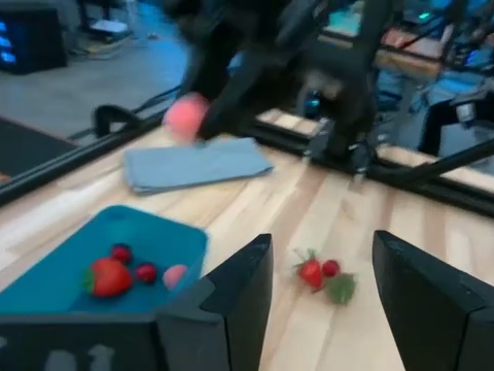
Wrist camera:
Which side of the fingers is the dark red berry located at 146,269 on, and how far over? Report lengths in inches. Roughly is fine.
Left by 7 inches.
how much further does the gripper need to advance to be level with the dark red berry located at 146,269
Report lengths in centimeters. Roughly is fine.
Around 22 centimeters.
